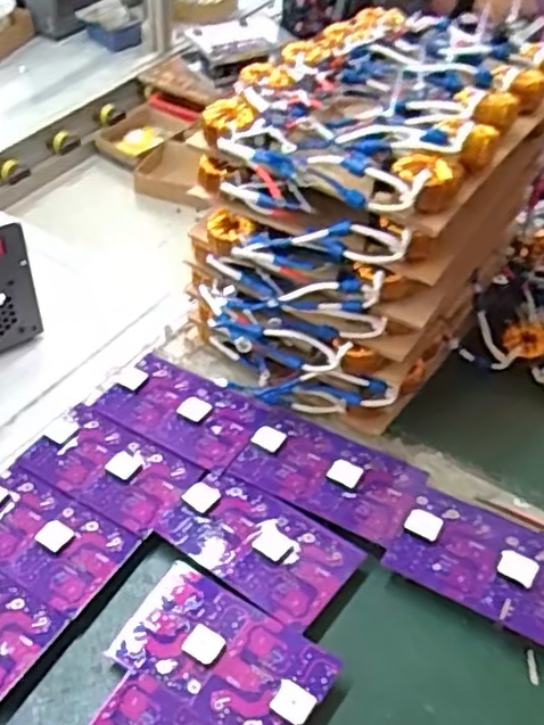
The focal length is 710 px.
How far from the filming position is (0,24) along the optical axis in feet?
5.541

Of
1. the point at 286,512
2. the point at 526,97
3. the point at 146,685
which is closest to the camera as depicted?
the point at 146,685

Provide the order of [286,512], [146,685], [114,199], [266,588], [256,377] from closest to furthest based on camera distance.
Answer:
[146,685]
[266,588]
[286,512]
[256,377]
[114,199]

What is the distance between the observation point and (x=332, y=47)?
95.4 cm

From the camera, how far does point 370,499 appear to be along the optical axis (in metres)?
0.814

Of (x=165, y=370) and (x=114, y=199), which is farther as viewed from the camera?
(x=114, y=199)

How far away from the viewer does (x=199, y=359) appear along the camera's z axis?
1.011 metres

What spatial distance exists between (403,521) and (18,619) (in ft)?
1.395

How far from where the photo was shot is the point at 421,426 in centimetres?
94.5

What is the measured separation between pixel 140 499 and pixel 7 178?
0.891 m

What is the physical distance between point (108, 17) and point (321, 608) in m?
1.492

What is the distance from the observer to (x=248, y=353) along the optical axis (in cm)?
95.6

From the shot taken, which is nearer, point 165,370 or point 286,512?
point 286,512

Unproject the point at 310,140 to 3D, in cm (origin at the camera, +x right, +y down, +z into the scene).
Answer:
(3.2, -22.8, 82.2)

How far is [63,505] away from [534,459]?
56.9cm

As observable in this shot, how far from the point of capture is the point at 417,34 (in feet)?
3.155

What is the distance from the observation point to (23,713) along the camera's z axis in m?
0.626

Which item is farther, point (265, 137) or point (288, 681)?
point (265, 137)

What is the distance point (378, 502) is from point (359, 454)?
0.072 metres

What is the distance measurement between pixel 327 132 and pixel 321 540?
1.426ft

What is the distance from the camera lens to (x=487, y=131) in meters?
0.787

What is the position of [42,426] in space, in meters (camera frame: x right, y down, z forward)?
(-0.293, 0.083, 0.867)

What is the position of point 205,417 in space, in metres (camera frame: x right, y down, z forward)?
(-0.087, 0.073, 0.887)
